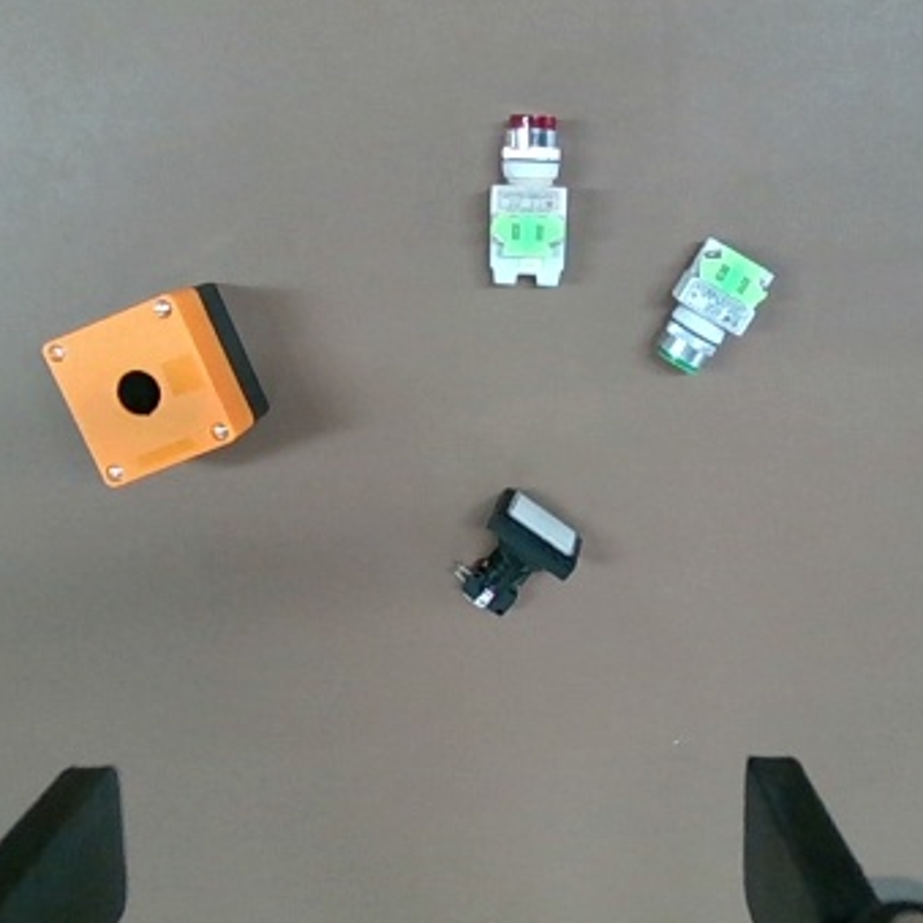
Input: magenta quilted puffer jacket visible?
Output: no
